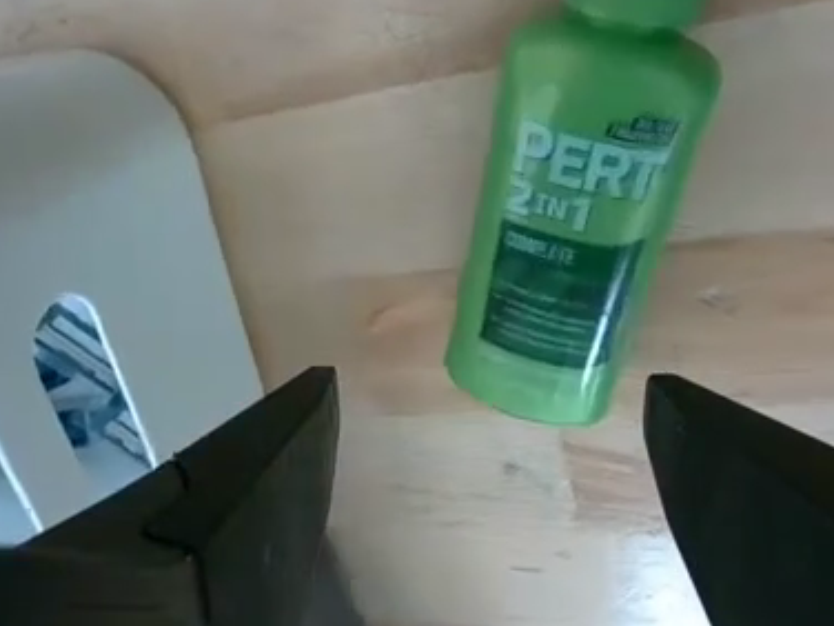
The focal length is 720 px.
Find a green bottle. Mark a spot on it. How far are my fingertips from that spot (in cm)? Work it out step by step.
Where the fingertips would meet: at (494, 401), depth ≈ 11.0 cm
Green bottle: at (584, 167), depth ≈ 12.2 cm
Forward = object depth - fingertip depth = 12.2 - 11.0 = 1.2 cm
Right of the fingertips ≈ 1.7 cm
Down from the fingertips ≈ -3.7 cm
Straight-line distance = √(forward² + right² + down²) = √(1.2² + 1.7² + (-3.7)²) = 4.2 cm
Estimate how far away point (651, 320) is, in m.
0.163
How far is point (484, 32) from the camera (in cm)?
14.3
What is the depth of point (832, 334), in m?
0.152
